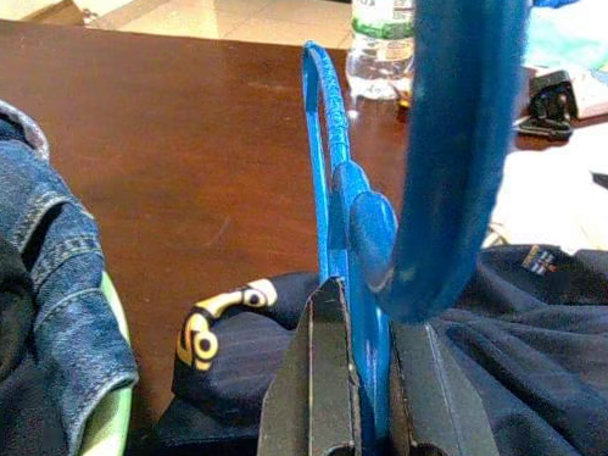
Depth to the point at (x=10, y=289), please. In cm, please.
Somewhere near 17.6 cm.
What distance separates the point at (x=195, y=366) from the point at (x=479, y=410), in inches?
I get 6.2 in.
